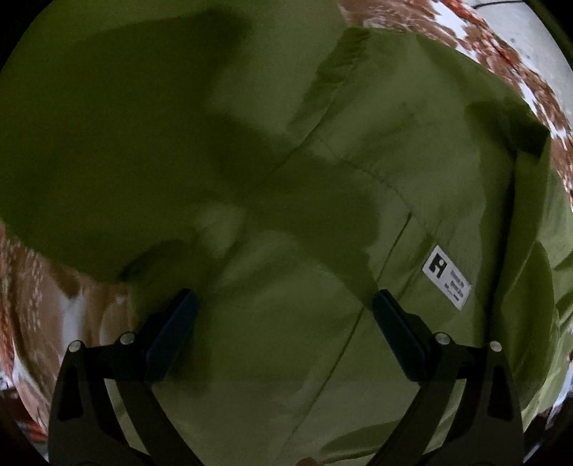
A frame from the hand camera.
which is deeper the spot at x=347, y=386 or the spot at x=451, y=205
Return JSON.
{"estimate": "spot at x=451, y=205"}
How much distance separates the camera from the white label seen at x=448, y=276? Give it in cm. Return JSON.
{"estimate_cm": 11.7}
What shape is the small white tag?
Rectangular
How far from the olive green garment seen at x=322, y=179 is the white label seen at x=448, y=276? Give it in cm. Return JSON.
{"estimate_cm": 10.7}
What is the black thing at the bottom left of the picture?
A gripper finger
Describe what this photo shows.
A dark olive green garment or cloth with visible seams lies spread over a brown, reddish and whitish patterned fabric. Two black gripper fingers reach in from the bottom edge, and a small white tag with dark markings sits on the green fabric toward the right.
